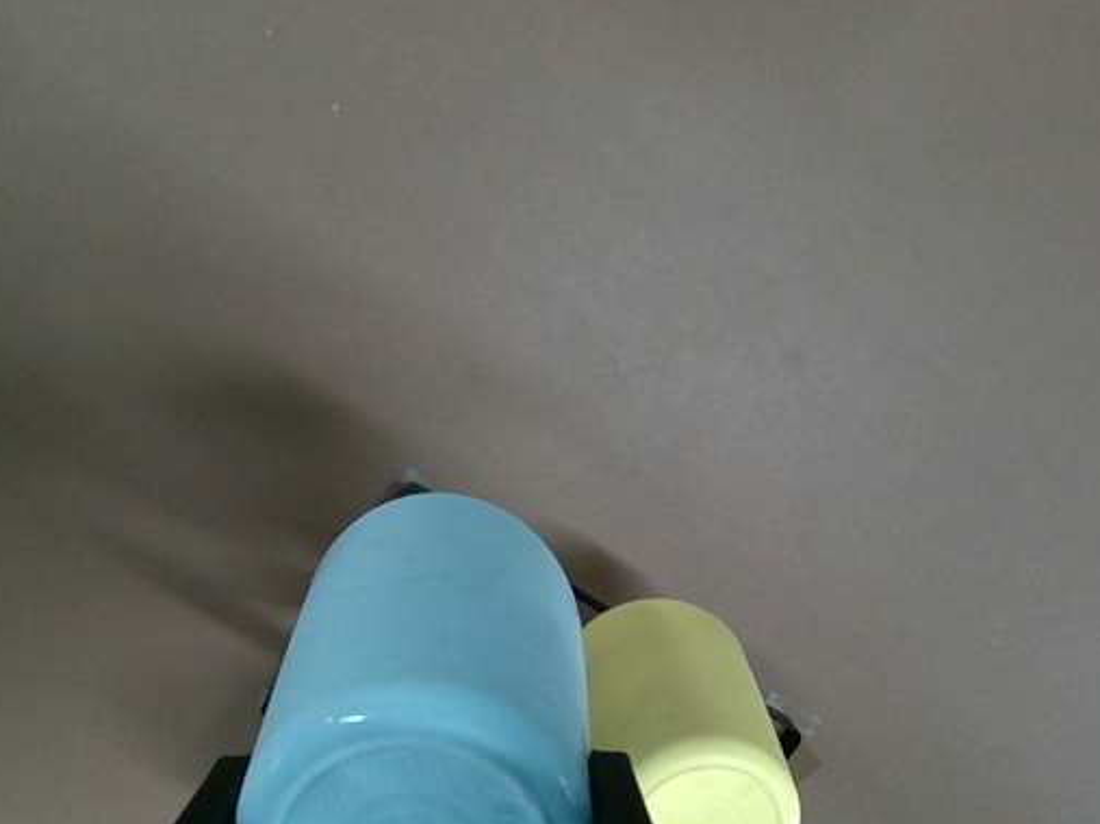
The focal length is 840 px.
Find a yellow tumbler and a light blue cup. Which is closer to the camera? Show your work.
Yellow tumbler: at (671, 681), depth ~ 27.4 cm
Light blue cup: at (415, 805), depth ~ 12.5 cm
Comparison: 12.5 < 27.4
Answer: light blue cup
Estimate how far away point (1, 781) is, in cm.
40.5
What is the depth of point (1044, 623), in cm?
40.8
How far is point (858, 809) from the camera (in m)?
0.426
